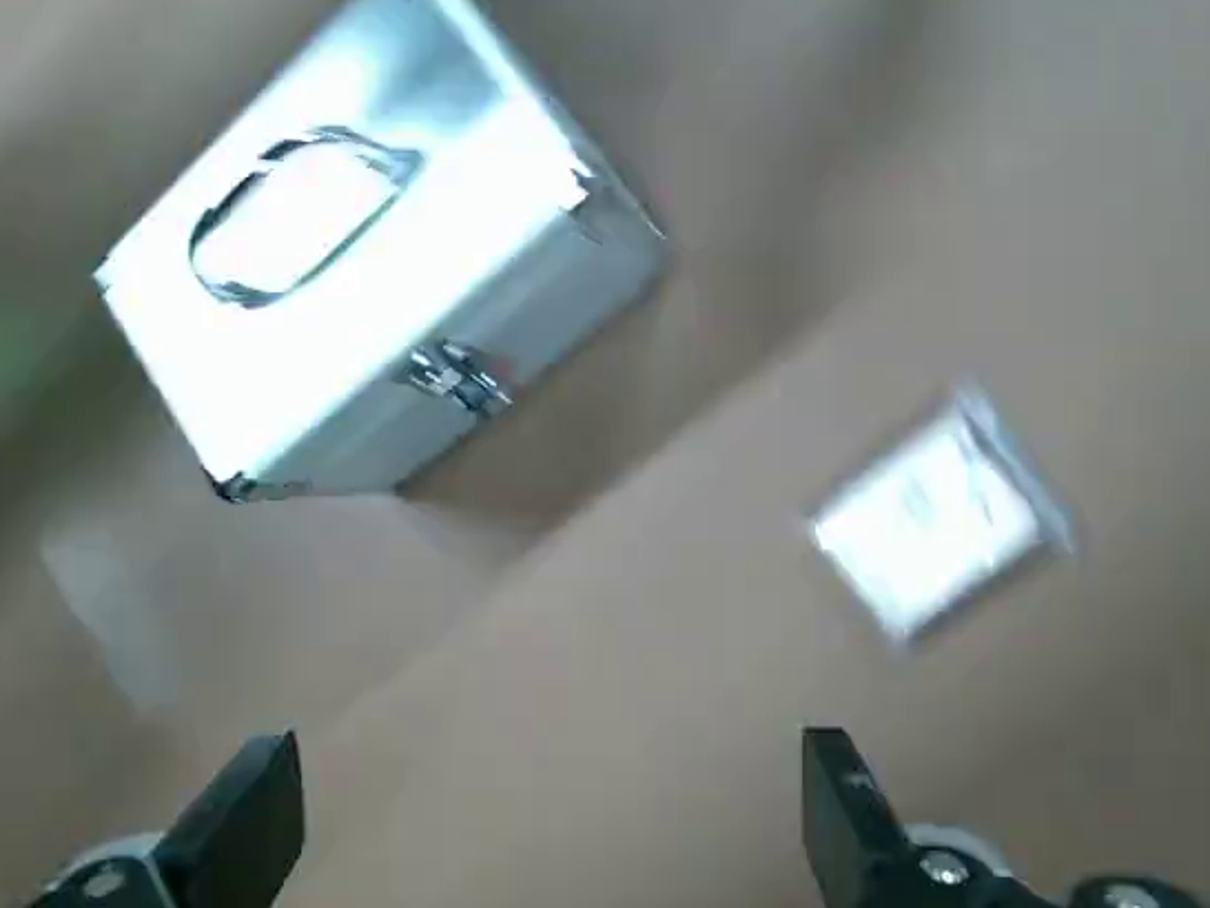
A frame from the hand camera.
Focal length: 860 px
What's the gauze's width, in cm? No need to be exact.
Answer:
12
